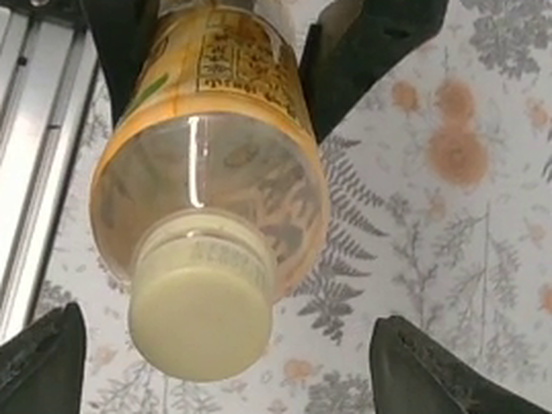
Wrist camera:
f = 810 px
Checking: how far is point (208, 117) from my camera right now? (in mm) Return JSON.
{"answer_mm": 188}
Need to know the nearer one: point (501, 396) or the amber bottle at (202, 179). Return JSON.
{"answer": "point (501, 396)"}
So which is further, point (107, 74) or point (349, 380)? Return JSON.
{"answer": "point (349, 380)"}
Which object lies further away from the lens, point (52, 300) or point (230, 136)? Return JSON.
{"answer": "point (52, 300)"}
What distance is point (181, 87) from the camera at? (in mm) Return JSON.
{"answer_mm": 202}
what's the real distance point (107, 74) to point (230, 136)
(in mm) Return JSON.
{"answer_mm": 92}
